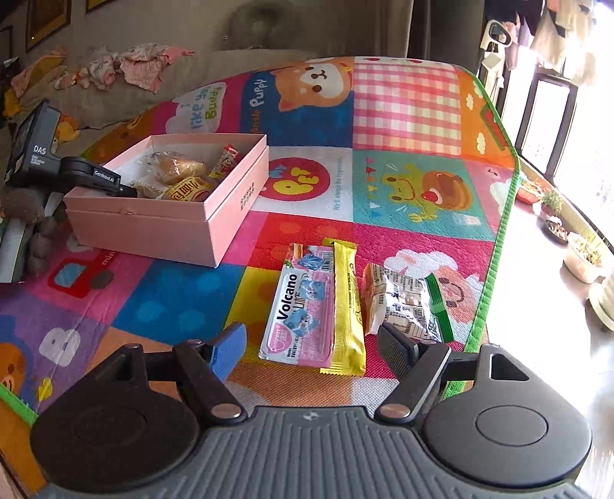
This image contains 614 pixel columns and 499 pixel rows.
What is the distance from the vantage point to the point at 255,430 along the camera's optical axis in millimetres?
50

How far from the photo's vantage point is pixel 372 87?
42.2 centimetres

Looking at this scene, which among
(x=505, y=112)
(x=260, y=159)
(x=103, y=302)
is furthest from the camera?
(x=505, y=112)

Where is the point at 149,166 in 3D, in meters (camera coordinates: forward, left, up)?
(0.317, 0.210, 0.120)

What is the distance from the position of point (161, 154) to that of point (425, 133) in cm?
41.5

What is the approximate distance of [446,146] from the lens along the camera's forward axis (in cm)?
43.6

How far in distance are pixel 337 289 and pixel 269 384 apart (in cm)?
8.7

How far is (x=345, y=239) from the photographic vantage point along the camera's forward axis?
0.302 m

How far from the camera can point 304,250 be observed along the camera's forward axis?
0.252m

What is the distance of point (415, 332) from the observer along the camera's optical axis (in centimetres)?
19.7

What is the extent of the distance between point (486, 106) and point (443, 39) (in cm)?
49.7

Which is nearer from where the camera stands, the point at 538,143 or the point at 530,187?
the point at 530,187

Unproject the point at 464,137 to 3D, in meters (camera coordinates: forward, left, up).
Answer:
(0.427, -0.275, 0.217)

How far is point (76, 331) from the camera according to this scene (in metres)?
0.179

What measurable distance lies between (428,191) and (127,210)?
386 mm

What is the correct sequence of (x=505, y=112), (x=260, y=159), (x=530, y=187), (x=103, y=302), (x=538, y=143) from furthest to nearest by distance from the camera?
(x=505, y=112)
(x=538, y=143)
(x=530, y=187)
(x=260, y=159)
(x=103, y=302)

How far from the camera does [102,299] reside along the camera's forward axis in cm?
21.2

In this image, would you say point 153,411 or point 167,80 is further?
point 167,80

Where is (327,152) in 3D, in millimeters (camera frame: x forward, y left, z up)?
(451, -26, 174)

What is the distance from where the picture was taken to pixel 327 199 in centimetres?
36.9

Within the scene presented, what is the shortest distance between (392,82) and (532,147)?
9.208 feet

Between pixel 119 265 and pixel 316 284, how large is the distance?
20.4 centimetres

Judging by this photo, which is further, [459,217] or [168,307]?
[459,217]
